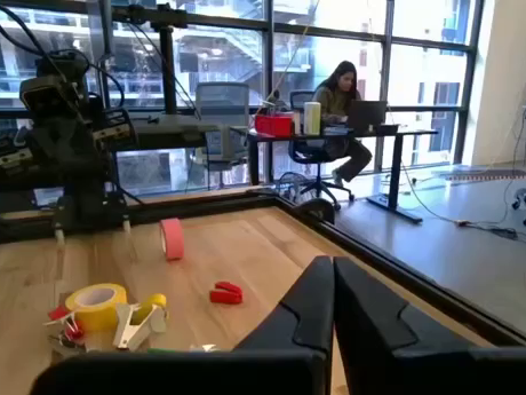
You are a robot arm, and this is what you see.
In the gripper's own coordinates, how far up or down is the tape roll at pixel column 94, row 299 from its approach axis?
down: 19.7 centimeters

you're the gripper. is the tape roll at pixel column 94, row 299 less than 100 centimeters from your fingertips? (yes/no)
yes

